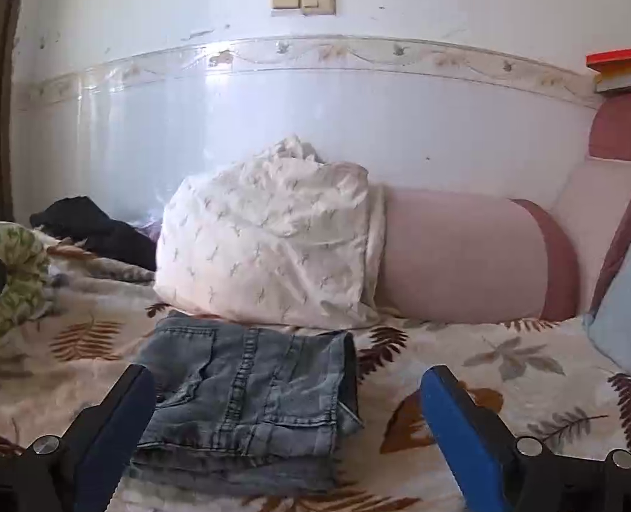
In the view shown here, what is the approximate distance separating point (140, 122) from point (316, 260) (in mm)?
760

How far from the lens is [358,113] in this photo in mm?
892

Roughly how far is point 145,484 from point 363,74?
94.1 cm

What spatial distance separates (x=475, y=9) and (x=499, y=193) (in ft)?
1.688

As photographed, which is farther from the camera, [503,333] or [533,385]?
[503,333]

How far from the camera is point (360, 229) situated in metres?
0.653

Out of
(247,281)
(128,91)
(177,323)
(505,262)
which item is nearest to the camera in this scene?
(177,323)

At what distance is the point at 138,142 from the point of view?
98.4 cm

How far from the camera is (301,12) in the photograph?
0.839m

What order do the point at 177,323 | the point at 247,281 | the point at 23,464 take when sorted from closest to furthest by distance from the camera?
1. the point at 23,464
2. the point at 177,323
3. the point at 247,281

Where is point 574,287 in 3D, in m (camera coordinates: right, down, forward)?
(0.551, 0.062, 0.645)

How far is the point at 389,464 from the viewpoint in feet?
1.022

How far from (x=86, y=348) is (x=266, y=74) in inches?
30.98

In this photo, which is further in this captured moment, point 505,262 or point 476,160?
point 476,160

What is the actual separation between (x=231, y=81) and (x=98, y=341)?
2.459ft

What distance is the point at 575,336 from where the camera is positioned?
1.830ft

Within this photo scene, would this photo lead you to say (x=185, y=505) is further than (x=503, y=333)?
No

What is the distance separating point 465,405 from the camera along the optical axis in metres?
0.093

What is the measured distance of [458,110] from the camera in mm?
853

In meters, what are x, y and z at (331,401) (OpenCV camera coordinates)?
(0.015, 0.126, 0.306)

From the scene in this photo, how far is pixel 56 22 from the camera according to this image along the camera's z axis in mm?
906

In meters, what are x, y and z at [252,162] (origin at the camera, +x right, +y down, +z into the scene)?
(-0.124, -0.186, 0.714)

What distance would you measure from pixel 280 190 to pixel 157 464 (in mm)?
519
